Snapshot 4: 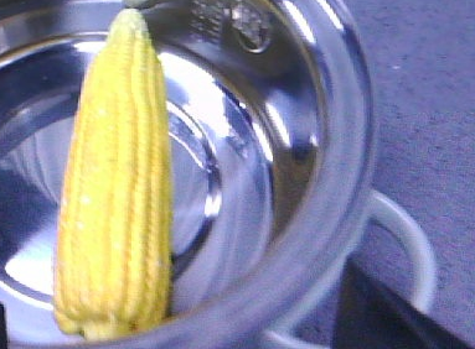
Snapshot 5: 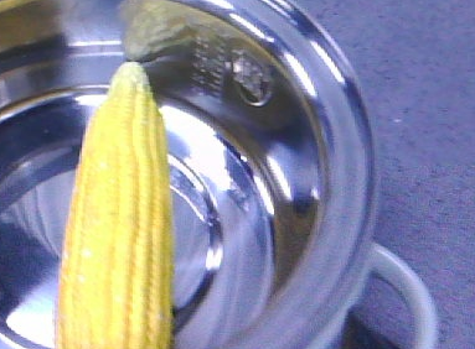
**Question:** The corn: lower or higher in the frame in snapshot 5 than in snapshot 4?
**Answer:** lower

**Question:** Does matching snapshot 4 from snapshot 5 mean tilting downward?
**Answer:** yes

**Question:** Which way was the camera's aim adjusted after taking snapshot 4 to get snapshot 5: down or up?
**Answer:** up

